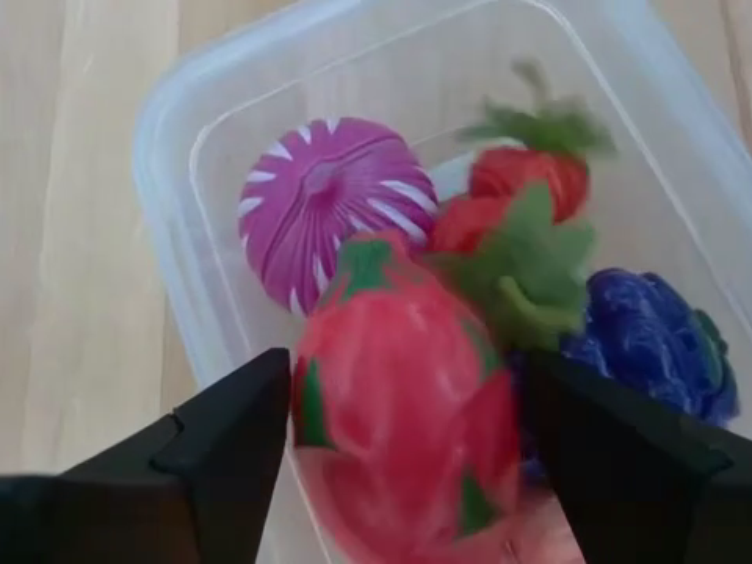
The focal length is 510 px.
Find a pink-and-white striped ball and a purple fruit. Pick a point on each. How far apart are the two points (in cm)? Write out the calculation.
Pink-and-white striped ball: pixel (336, 198), depth ≈ 12.2 cm
Purple fruit: pixel (643, 353), depth ≈ 10.6 cm
Offset across the image ≈ 7.4 cm
Depth offset = 12.2 - 10.6 = 1.6 cm
Straight-line distance = √(offset across the image² + depth offset²) = √(7.4² + 1.6²) = 7.6 cm
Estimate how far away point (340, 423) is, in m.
0.087
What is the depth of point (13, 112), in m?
0.186
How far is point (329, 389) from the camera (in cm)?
8.9
